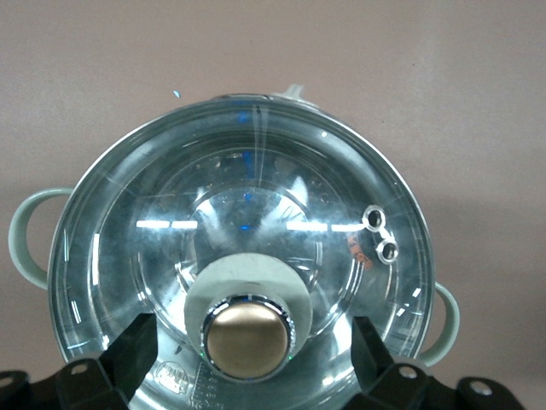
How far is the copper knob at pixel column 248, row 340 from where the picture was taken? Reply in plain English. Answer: 0.145 meters from the camera.
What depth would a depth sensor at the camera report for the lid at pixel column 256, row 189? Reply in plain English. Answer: Roughly 0.204 meters.
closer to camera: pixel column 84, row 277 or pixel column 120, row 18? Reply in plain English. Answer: The nearer one is pixel column 84, row 277.
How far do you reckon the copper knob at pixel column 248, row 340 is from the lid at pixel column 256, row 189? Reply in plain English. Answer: Around 0.091 meters, point to point.
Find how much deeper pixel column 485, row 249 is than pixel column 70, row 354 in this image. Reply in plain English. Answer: Around 0.155 meters, I think.
